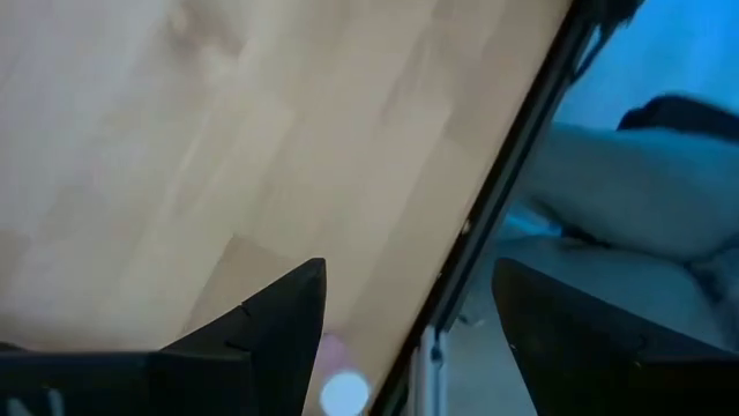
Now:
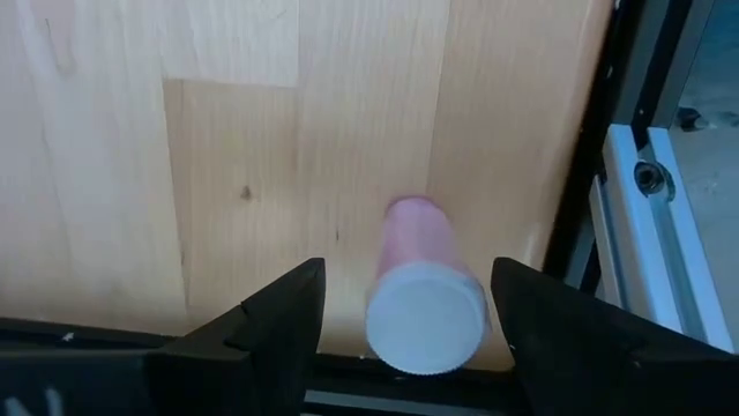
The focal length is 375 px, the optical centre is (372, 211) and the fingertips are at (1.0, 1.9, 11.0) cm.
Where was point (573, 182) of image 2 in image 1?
[407, 344]
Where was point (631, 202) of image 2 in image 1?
[426, 365]
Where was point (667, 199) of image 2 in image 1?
[439, 368]
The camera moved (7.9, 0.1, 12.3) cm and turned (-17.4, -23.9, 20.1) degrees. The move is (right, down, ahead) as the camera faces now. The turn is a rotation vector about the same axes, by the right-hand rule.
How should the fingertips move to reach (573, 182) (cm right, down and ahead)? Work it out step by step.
Match in image 1: (407, 344)
Lens distortion: small, but the parallax is too slight for a reliable depth
Depth ≈ 13.5 cm
Right of the camera = (x - centre x) × depth / focal length = (573 - 372) × 13.5 / 375 = 7.2 cm
Down from the camera = (y - centre y) × depth / focal length = (182 - 211) × 13.5 / 375 = -1.0 cm
From the fingertips = (right, down, depth) - fingertips = (7.2, -1.0, 13.5) - (1.0, 1.9, 11.0) = (6.2, -2.9, 2.5) cm
Between the fingers? no
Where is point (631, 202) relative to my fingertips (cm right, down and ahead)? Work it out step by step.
Match in image 1: (426, 365)
Lens distortion: small
Without the rotation = (426, 365) rotated by (17.4, 23.9, -20.1) degrees = (633, 200)
Parallax in x = 633 - 631 = 2 px, too small to triangulate
Depth ≈ 11.1 cm
Right of the camera = (x - centre x) × depth / focal length = (631 - 372) × 11.1 / 375 = 7.7 cm
Down from the camera = (y - centre y) × depth / focal length = (202 - 211) × 11.1 / 375 = -0.3 cm
From the fingertips = (right, down, depth) - fingertips = (7.7, -0.3, 11.1) - (1.0, 1.9, 11.0) = (6.7, -2.2, 0.1) cm
Between the fingers? no
